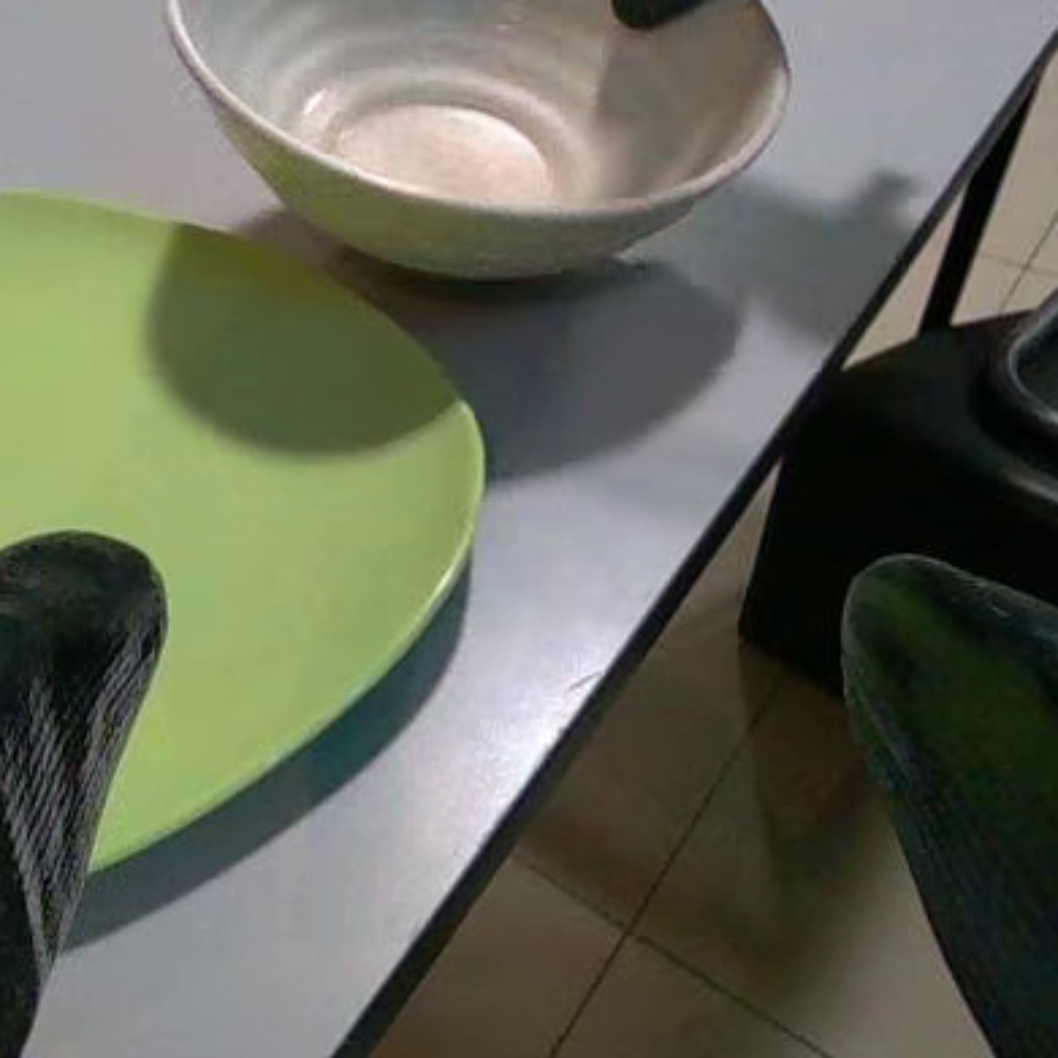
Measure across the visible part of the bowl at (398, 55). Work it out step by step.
Actual size ≈ 15.1 cm
Edges: (170, 9), (771, 130)
Apparent size = sqrt((771 - 170)^2 + (130 - 9)^2) = 613 px
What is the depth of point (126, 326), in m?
0.283
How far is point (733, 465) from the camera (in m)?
0.253
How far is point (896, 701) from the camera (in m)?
0.090
